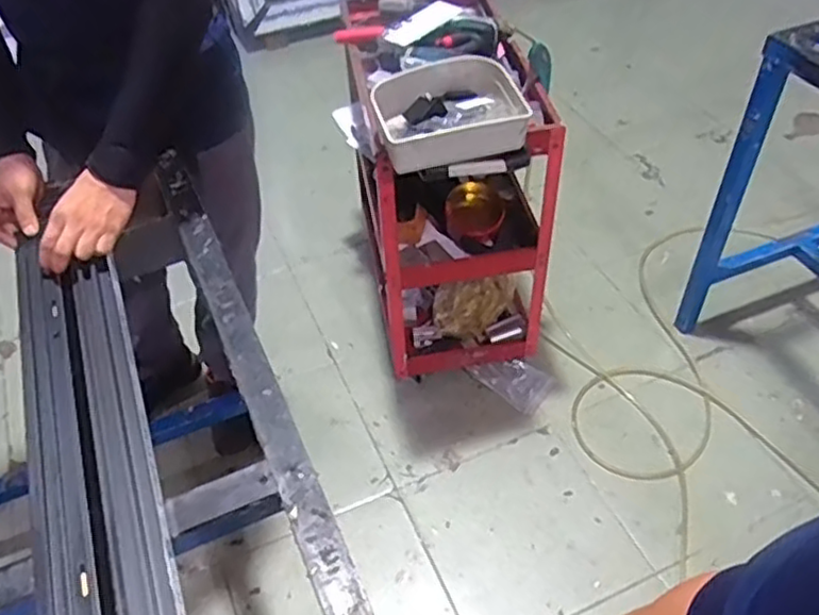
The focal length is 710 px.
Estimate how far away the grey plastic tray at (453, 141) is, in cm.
131.7
